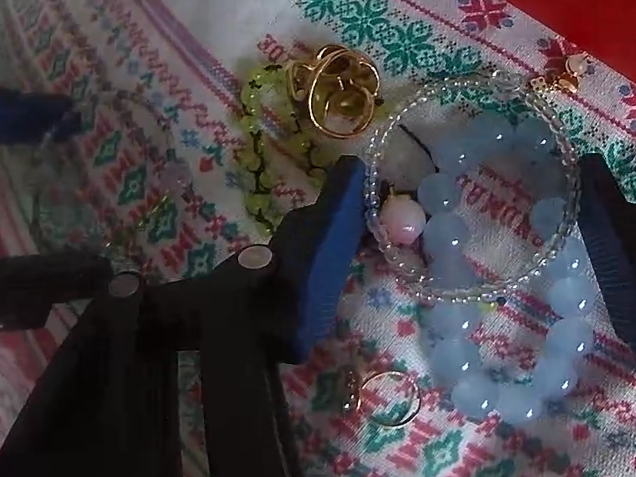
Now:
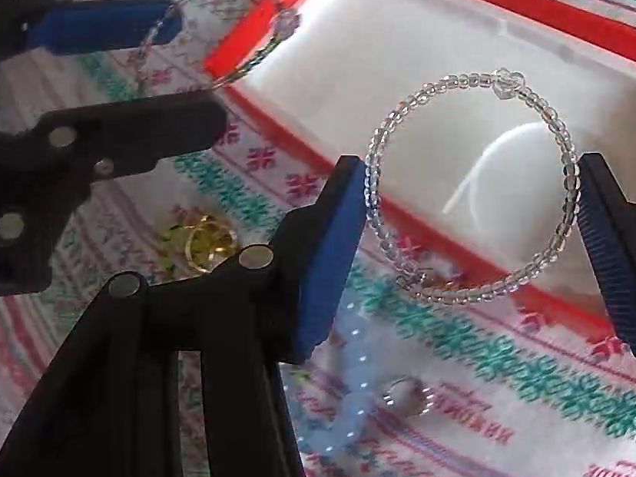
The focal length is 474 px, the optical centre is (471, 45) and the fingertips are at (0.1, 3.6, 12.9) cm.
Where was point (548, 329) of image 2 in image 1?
out of view
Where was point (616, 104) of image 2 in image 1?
out of view
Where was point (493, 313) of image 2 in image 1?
out of view
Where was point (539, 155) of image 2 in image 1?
out of view
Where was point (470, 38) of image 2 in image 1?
out of view
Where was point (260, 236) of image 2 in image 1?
[419, 80]
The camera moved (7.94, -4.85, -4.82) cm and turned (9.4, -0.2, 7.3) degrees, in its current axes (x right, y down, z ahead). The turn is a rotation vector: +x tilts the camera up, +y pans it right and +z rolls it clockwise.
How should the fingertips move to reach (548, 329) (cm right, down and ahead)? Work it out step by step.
Same point in image 1: out of view, so can't triangulate
Estimated depth ~ 14.8 cm
Right of the camera ~ 2.8 cm
Down from the camera ~ 10.3 cm
Offset = (right, down, depth) - fingertips = (2.8, 10.3, 14.8) - (0.1, 3.6, 12.9) = (2.7, 6.7, 1.9) cm
If I closed now, would that point be between the fingertips? no
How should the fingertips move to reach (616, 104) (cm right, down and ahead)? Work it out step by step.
Same point in image 1: out of view, so can't triangulate
Estimated depth ~ 15.9 cm
Right of the camera ~ 5.0 cm
Down from the camera ~ 2.1 cm
Offset = (right, down, depth) - fingertips = (5.0, 2.1, 15.9) - (0.1, 3.6, 12.9) = (4.9, -1.5, 3.0) cm
If I closed now, would that point be between the fingertips? no
